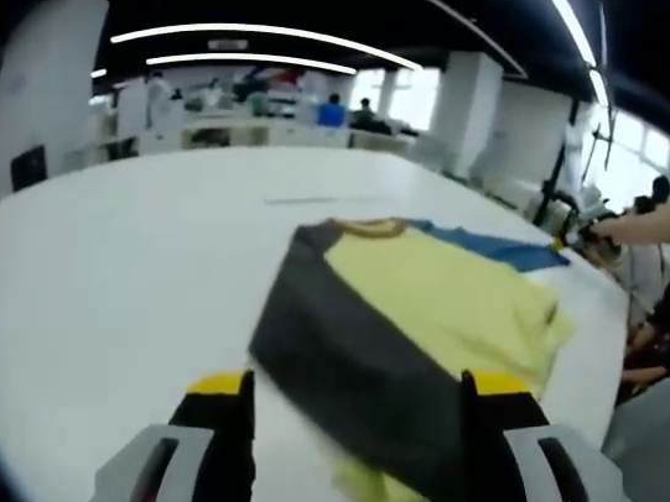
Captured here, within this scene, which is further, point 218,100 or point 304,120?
point 218,100

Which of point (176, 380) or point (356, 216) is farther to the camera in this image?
point (356, 216)

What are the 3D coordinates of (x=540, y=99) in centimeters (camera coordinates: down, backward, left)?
(-277.7, -299.2, -354.4)

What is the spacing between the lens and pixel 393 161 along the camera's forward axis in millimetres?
1039

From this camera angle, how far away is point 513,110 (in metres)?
3.476

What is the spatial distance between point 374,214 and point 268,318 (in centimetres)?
31.1

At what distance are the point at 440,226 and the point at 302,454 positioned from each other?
1.469ft

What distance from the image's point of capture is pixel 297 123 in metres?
2.459

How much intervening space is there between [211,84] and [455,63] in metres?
5.035

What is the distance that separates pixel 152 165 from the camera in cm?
64.8

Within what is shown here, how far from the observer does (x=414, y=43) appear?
373.5 cm

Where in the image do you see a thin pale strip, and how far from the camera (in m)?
(302, 202), 0.475 m

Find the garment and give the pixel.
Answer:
(427, 306)

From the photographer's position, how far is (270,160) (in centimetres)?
76.1

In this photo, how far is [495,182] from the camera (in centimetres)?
356.6

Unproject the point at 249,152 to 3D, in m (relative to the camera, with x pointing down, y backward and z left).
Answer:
(-0.346, -0.849, 0.304)

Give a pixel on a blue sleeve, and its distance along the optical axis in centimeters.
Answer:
[494,246], 42.8 centimeters

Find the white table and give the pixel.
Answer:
[121, 268]

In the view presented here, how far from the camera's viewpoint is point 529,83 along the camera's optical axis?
10.082 ft

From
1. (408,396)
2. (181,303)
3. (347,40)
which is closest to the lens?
(408,396)

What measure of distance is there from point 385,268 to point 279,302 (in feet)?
0.448
